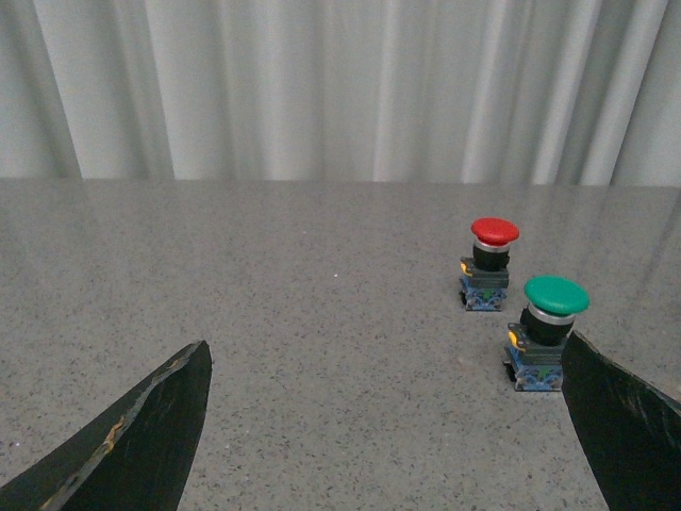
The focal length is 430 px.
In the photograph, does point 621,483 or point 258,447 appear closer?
point 621,483

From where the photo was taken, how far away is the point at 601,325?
1.183ft

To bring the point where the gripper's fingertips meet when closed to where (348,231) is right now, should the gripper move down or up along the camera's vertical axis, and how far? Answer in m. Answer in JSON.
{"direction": "up", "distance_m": 0.058}

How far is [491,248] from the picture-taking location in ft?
1.140

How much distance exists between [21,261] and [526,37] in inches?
27.50

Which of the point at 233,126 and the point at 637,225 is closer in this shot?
the point at 637,225

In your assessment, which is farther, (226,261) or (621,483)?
(226,261)

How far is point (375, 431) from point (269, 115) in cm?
50.9

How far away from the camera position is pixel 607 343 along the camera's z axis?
0.341 m

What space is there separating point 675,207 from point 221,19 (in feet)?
2.303

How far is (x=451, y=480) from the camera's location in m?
0.236

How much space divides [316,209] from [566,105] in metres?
0.398

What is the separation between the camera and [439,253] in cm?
47.0

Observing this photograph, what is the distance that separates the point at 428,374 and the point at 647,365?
0.169m

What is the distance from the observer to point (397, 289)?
40.6 cm

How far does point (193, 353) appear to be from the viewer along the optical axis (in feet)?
0.292

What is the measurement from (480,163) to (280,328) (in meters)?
0.463

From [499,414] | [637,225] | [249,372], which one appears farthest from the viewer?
[637,225]

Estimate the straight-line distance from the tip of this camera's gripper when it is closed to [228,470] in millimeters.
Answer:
184

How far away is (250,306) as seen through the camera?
1.247 feet

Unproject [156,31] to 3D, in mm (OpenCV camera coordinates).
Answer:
(-249, -313, 573)

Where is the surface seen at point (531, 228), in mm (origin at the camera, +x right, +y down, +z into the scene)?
(242, -42, 534)

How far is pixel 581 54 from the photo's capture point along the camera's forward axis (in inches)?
22.98

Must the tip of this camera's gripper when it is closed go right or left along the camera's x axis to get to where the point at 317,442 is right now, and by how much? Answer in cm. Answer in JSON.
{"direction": "left", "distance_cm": 2.2}

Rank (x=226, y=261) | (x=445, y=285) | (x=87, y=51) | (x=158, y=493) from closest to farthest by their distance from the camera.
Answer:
1. (x=158, y=493)
2. (x=445, y=285)
3. (x=226, y=261)
4. (x=87, y=51)

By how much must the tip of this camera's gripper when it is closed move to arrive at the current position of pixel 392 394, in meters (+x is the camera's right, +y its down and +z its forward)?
(0.027, 0.069, 0.189)

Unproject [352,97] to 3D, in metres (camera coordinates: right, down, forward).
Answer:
(0.019, -0.247, 0.637)
